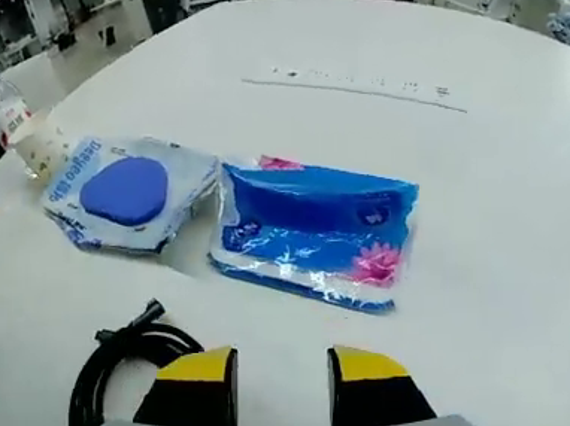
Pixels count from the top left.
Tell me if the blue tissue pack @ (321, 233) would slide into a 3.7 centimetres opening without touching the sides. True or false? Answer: false
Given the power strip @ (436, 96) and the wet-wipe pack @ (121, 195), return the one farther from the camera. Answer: The power strip lies farther out.
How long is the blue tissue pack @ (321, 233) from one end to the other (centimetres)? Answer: I'd guess 12.3 centimetres.
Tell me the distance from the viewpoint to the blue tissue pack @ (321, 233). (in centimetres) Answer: 20.3 centimetres, roughly.
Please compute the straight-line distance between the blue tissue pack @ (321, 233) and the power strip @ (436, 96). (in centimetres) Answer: About 24.5 centimetres, straight-line.
